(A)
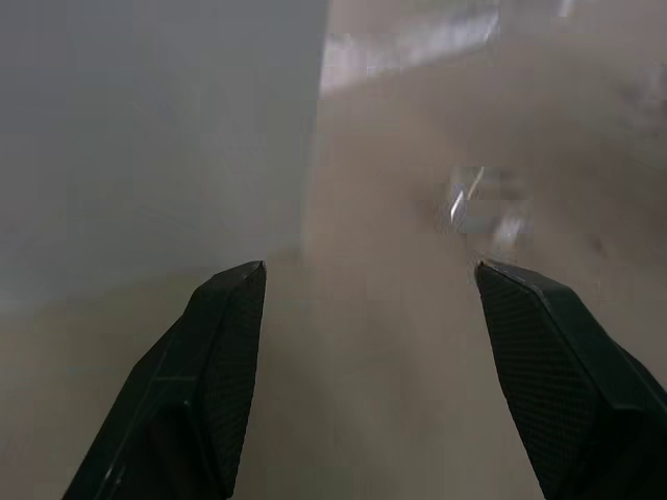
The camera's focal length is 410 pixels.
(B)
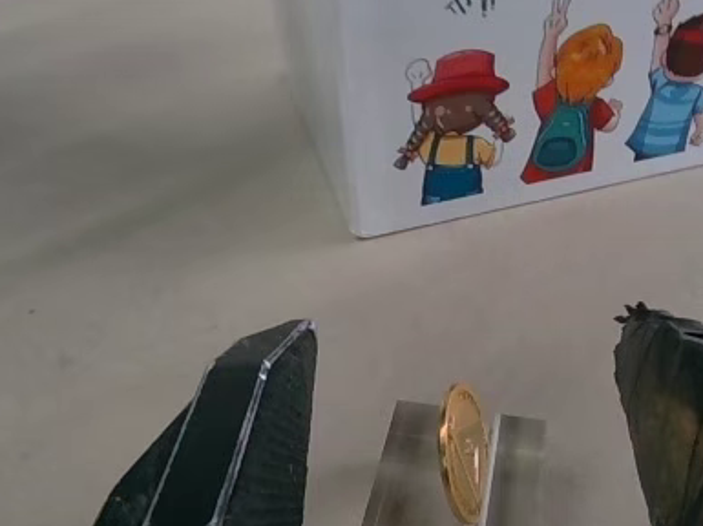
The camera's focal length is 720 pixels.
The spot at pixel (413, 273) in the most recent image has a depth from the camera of 206 mm.
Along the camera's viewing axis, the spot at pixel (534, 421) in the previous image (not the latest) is 73 mm out.
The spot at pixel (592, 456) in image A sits 60 mm from the camera.
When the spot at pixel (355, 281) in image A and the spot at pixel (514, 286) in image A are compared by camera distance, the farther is the spot at pixel (355, 281) in image A.
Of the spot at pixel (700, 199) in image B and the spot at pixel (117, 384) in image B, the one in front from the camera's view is the spot at pixel (117, 384) in image B.
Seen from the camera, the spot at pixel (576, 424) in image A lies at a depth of 61 mm.
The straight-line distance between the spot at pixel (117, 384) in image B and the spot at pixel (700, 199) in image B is 177 mm.
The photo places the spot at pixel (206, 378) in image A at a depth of 62 mm.
